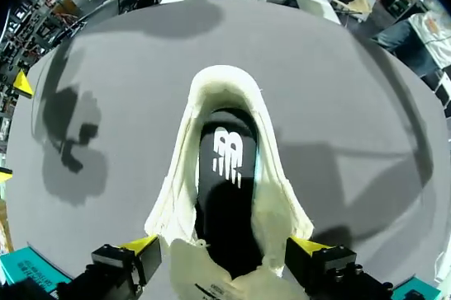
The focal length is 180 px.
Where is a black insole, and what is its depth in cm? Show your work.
Location: (224, 185)
Edge pixels: (198, 194), (253, 192)
Size in the image = sqrt((253 - 198)^2 + (194 - 192)^2) = 55 px
True size: about 5.6 cm
Distance from the camera = focal length * true size / size in the image = 180 * 5.6 / 55 = 18.3 cm
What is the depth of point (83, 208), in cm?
20.8
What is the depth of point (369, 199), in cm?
21.6
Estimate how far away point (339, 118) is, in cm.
21.6
